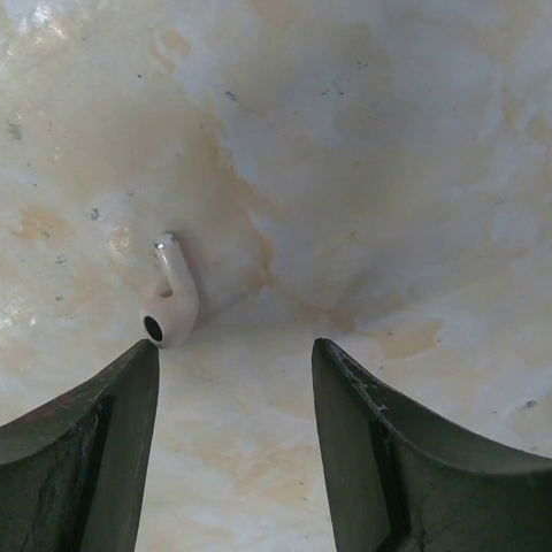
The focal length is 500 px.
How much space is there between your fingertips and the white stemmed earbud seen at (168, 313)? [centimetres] 2.2
